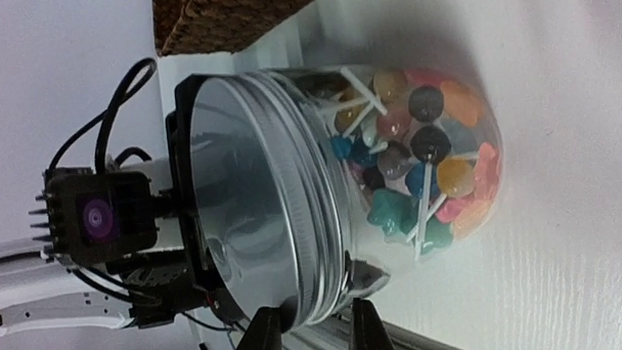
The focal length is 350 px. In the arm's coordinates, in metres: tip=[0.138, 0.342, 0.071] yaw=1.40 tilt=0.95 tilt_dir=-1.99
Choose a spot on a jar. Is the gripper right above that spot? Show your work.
Jar: at (398, 101)
Spot straight below the gripper: (311, 319)
Error right in the picture ≈ -0.014 m (as if seen from straight overhead; perspective puts the point's pixel right of the landing spot)
Error up in the picture ≈ 0.056 m
Picture right, in the arm's axes = (cos(yaw), sin(yaw)) = (cos(1.40), sin(1.40)) = (0.170, 0.985)
Picture up, in the arm's axes = (-sin(yaw), cos(yaw)) = (-0.985, 0.170)
Move = error right * picture right + error up * picture up = -0.014 * (0.170, 0.985) + 0.056 * (-0.985, 0.170) = (-0.058, -0.004) m
Target = tip + move = (0.138, 0.342) + (-0.058, -0.004) = (0.080, 0.338) m
Length of the move = sqrt((-0.058)^2 + (-0.004)^2) = 0.058 m
Lined up (within 0.02 m)? 0.058 >= 0.02, so no
